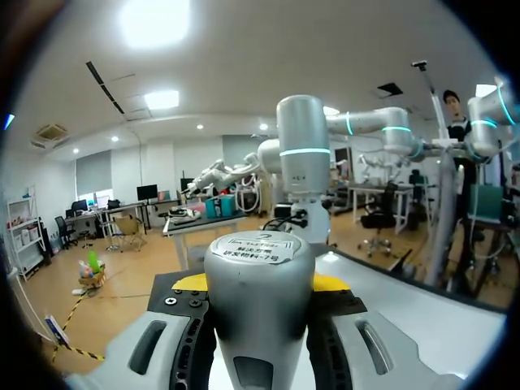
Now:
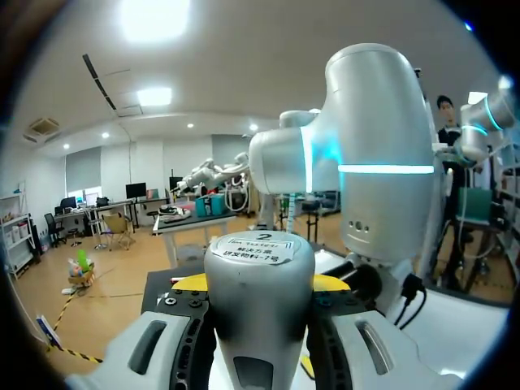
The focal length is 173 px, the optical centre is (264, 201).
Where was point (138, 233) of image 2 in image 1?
[150, 234]
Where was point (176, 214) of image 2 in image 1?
[186, 216]
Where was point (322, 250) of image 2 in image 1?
[330, 252]
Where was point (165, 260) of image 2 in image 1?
[175, 261]
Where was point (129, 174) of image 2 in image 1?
[140, 176]
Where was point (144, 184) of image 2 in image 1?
[155, 186]
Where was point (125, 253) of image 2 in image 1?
[137, 254]
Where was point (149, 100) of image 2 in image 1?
[156, 103]
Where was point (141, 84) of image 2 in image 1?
[148, 88]
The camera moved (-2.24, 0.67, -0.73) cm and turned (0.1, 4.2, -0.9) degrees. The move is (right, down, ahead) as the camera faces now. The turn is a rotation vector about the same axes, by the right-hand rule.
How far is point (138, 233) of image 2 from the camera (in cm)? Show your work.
In image 1: (150, 234)
Lens distortion: too large to triangulate
Depth: about 327.2 cm
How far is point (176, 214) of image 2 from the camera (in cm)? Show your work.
In image 1: (186, 216)
Lens distortion: too large to triangulate
Depth: about 135.9 cm
